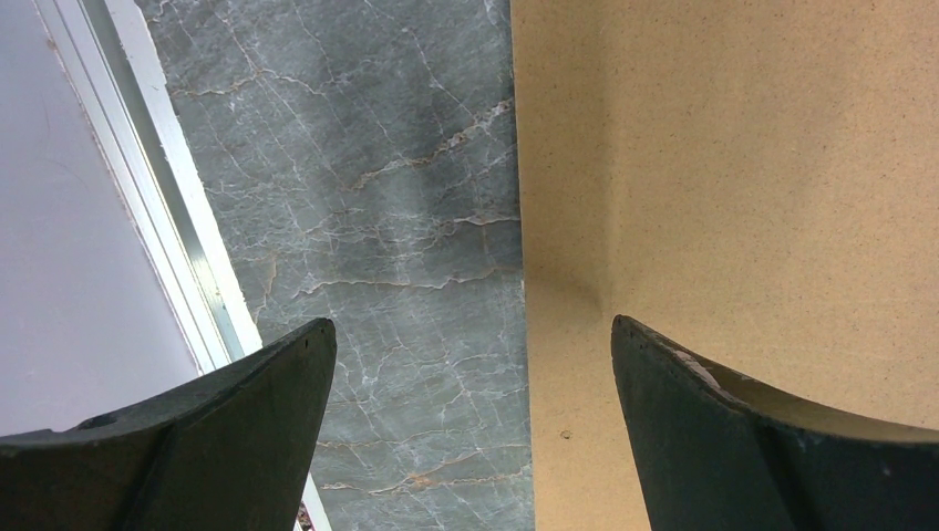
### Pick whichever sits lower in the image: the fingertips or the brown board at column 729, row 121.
The fingertips.

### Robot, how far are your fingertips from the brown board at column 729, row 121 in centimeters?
9.4 cm.

